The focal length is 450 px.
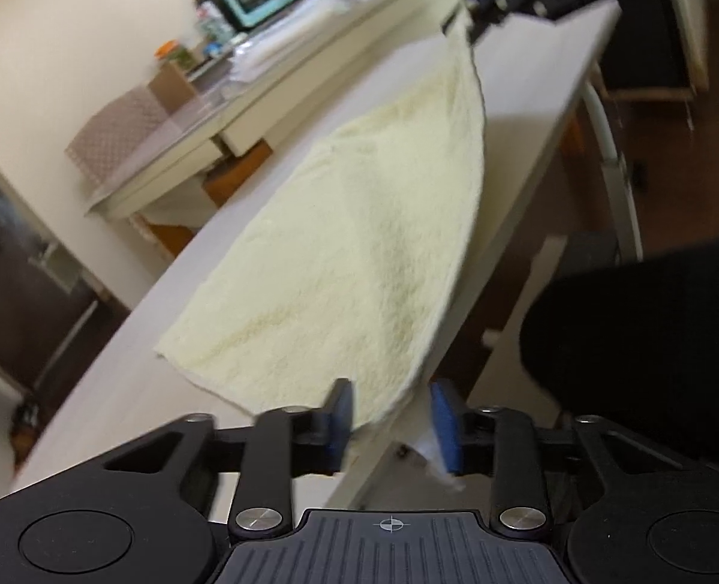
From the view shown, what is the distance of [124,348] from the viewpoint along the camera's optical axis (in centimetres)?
39.9

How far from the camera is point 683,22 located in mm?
852

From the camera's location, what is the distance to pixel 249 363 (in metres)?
0.258

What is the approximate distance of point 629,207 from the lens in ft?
1.522

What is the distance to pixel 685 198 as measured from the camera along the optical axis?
2.857 ft

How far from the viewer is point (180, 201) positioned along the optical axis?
696mm

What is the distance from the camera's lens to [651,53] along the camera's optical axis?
3.098 feet

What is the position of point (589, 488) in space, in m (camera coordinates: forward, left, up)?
(0.069, -0.042, -0.037)

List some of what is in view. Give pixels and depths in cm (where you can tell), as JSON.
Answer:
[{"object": "pale yellow towel", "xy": [364, 244], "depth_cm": 27.2}, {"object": "glass-topped table", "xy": [197, 125]}, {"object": "white table", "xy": [109, 395], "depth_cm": 34.9}]

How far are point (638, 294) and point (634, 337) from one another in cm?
3.9

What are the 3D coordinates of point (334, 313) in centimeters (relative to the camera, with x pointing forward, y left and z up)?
(24.4, 1.3, -1.2)

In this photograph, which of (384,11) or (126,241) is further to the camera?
(126,241)

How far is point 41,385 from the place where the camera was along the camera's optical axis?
264.4 cm

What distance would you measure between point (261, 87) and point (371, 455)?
1.555 ft

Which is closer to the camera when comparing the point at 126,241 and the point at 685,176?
the point at 685,176

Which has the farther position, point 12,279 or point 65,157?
point 12,279

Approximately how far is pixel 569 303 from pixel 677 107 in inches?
49.50

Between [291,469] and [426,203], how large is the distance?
209 mm
